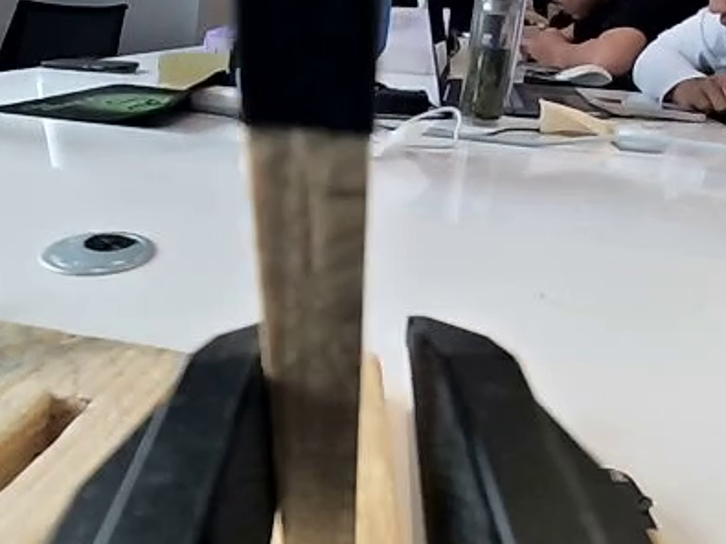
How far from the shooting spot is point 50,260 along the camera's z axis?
28.9 cm

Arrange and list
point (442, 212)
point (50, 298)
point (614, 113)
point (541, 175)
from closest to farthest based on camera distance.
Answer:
1. point (50, 298)
2. point (442, 212)
3. point (541, 175)
4. point (614, 113)

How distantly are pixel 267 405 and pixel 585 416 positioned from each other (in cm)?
17.0

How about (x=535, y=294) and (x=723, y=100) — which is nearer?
(x=535, y=294)

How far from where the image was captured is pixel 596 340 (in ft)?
0.860

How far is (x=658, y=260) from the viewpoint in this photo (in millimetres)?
361

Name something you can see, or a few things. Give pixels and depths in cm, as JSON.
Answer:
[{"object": "short wooden crossbar", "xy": [307, 307], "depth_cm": 6.6}]

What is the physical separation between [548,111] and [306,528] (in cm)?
73.4

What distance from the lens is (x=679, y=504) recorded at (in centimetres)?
17.1

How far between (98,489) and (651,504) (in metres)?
0.168

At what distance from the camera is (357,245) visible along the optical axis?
0.064 m

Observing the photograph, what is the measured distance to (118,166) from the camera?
1.565 ft

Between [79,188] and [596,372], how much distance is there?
14.74 inches

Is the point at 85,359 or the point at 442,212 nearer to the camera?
the point at 85,359

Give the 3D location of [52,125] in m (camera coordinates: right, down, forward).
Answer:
(-0.338, -0.158, 0.608)

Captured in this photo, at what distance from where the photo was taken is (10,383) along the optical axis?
162 mm

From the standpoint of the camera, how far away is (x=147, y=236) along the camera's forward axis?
341mm

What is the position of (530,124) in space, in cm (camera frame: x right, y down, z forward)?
(22.7, -20.0, 79.5)
